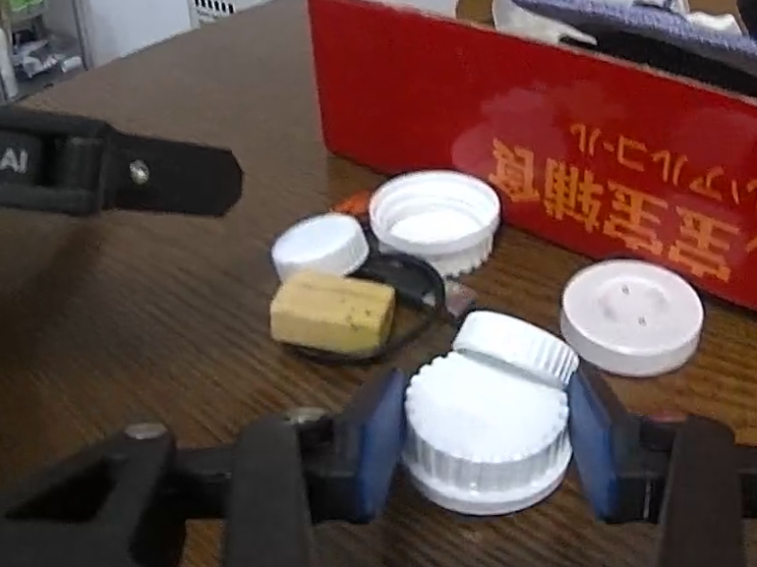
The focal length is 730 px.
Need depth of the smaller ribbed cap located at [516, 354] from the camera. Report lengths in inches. That's 5.4 in.
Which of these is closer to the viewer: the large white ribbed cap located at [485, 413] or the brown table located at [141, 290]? That's the large white ribbed cap.
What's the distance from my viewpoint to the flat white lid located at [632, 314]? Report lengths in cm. The depth is 19.9 cm.
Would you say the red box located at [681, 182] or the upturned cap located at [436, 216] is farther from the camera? The upturned cap is deeper.
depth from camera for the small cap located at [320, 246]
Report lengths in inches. Roughly 8.4 in.
